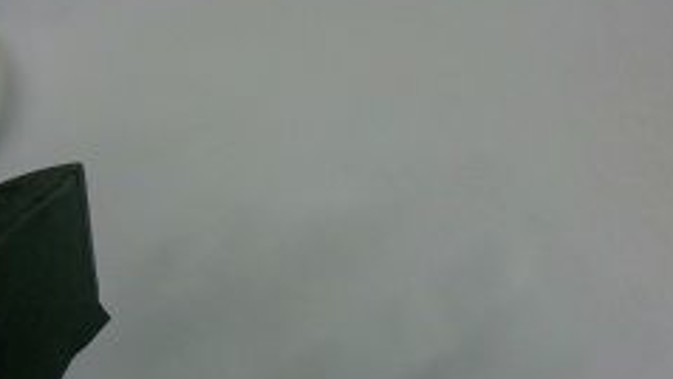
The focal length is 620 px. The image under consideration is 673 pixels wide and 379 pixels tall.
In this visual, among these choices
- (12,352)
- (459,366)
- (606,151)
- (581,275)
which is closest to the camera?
(12,352)

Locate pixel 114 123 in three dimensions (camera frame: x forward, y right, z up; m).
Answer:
(0.220, -0.080, 0.024)

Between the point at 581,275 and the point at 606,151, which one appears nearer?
the point at 581,275

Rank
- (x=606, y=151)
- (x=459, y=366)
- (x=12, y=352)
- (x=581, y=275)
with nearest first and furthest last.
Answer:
(x=12, y=352) → (x=459, y=366) → (x=581, y=275) → (x=606, y=151)

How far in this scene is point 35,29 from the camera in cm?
24.1

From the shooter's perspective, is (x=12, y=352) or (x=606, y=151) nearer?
(x=12, y=352)

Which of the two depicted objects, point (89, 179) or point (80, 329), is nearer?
point (80, 329)

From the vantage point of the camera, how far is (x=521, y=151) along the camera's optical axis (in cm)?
24.2

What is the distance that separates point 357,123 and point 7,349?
178mm

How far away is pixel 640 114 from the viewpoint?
10.42 inches

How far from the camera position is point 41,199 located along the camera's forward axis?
0.08 meters

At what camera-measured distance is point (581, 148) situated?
0.813 feet

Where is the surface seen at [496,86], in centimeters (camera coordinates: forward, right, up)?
(26.1, 6.8, 4.4)

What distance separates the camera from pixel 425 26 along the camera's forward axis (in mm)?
276

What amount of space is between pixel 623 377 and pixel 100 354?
159 mm

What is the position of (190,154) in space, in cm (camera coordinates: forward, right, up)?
(21.8, -5.2, 1.3)

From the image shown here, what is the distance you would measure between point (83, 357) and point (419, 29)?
0.19 metres

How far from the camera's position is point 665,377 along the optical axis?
0.647 feet

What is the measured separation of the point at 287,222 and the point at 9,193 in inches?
5.16

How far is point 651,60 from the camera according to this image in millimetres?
287

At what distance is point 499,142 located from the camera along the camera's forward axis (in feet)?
0.80

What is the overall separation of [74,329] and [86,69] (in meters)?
0.17

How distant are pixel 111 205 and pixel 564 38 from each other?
21.4cm
